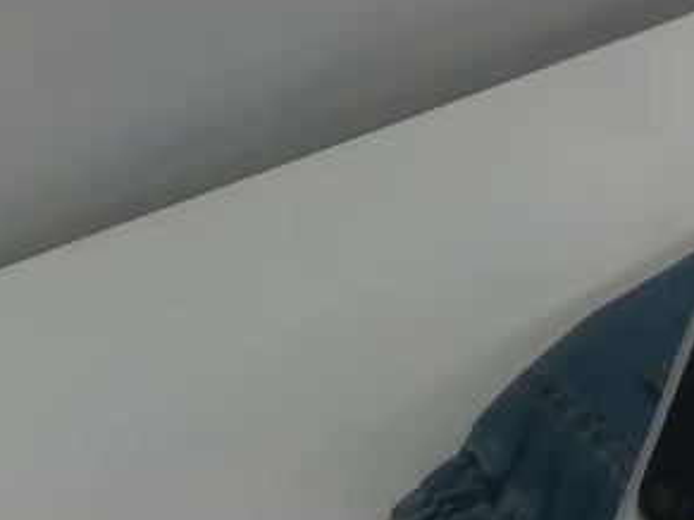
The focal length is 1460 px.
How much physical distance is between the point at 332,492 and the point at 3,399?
0.15 metres

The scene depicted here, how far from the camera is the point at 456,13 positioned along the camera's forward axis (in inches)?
27.37

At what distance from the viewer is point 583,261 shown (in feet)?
2.08

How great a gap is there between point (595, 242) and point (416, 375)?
10.2 cm

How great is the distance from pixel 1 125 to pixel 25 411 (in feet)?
0.41

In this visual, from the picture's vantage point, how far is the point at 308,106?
0.71m

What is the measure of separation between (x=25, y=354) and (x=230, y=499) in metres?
0.13

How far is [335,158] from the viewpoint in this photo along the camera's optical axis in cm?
67.1

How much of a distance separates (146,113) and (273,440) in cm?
16.7

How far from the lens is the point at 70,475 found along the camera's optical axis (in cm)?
59.4

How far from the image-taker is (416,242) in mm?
652

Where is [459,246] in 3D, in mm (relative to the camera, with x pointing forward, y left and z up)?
(647, -49, 6)

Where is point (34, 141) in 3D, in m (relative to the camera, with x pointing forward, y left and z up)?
(0.645, 0.138, 0.052)

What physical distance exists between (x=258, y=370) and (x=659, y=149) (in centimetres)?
20.8

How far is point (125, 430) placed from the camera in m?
0.61

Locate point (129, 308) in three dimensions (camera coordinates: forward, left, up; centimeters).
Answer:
(64.9, 9.7, -2.2)

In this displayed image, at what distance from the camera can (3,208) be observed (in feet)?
2.21

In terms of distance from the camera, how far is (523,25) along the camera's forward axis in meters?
0.72
